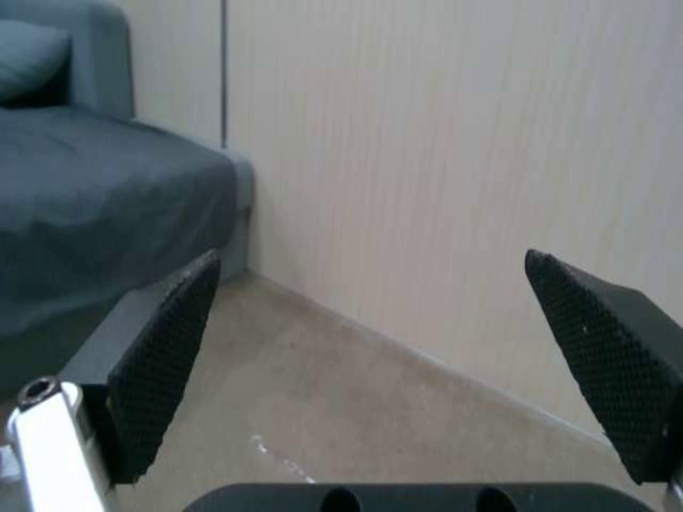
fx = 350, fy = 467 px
Looking at this photo, would you say the surface at 440,50 is nearer to the camera than the surface at 324,163? Reply YES or NO. YES
Depth to the surface at 454,23, please. (Unit: m) 0.697
Quick one: depth of the surface at 197,142? (Unit: m) 1.034
Determine whether the surface at 50,140 is positioned at a distance of less than 1.5 metres from the camera. Reply YES or NO. YES
In terms of depth, which comes first from the camera: the surface at 280,97 or the surface at 162,249? surface at 162,249
